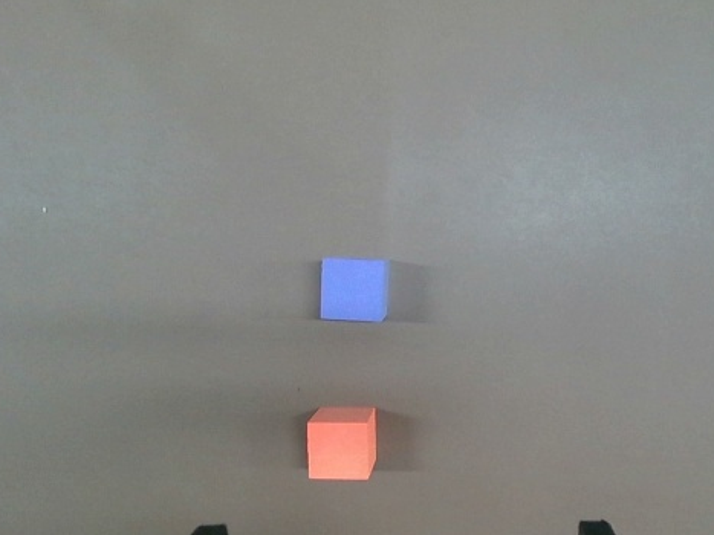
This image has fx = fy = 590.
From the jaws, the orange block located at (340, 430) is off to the left as seen in the photo.
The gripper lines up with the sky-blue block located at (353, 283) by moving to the left.
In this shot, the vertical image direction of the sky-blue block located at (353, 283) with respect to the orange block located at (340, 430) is up.
